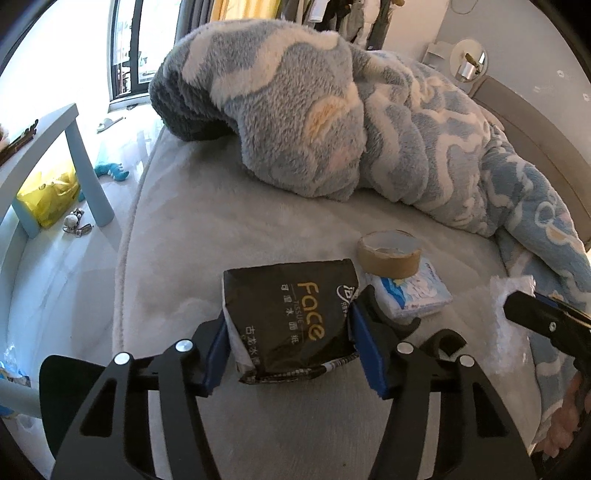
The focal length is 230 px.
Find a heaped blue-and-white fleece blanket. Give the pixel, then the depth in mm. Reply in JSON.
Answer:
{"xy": [332, 110], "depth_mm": 135}

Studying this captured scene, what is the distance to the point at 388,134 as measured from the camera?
6.93 inches

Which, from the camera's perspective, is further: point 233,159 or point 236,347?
point 233,159

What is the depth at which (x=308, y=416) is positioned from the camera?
94 mm

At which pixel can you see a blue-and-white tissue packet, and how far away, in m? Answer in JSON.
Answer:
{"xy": [417, 292], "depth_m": 0.153}

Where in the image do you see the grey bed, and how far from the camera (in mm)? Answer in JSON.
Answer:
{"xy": [184, 288], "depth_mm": 130}

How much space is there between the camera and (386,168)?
19.6 centimetres

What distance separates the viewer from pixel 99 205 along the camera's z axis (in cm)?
56.6

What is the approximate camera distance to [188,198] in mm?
174

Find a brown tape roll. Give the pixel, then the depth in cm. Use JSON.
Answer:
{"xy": [387, 254], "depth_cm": 15.0}

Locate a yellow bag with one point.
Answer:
(48, 192)

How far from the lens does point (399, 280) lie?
15.8cm

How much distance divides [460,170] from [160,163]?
0.346 metres

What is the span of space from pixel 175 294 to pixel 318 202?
5.94 inches

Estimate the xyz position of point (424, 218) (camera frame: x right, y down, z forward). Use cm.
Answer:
(16.8, -3.4, 25.5)

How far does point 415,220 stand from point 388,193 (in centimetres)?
5.5

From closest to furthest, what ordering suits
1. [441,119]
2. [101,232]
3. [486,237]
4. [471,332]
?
[471,332] → [441,119] → [486,237] → [101,232]

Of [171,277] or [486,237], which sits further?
[486,237]

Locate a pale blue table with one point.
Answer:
(48, 144)

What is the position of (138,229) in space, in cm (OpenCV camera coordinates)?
(-13.4, -1.3, 16.3)

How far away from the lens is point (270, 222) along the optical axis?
17.9 cm

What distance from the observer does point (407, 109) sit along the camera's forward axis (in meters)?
0.186

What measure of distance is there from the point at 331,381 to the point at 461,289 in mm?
186
